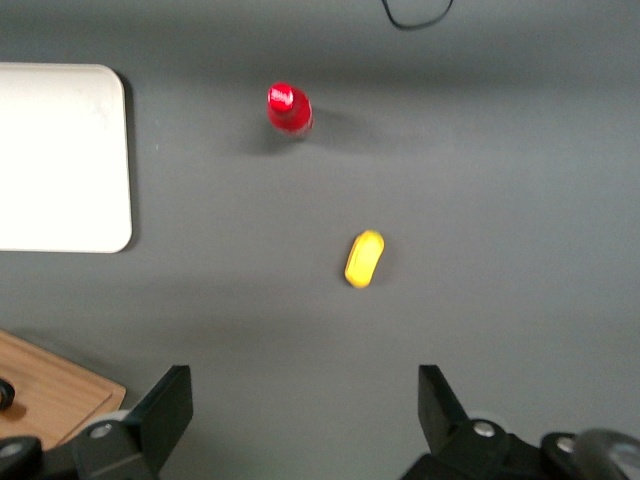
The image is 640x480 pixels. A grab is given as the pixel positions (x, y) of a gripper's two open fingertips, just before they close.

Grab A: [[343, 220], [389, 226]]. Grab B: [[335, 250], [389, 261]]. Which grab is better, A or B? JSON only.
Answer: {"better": "B", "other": "slips"}

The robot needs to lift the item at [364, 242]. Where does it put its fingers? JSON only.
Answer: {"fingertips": [[344, 249], [380, 263]]}

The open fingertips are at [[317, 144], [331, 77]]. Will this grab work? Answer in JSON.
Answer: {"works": false, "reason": "misses"}

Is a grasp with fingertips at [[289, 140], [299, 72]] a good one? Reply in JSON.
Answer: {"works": true}

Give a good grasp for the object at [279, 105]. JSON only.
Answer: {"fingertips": [[284, 134], [289, 76]]}

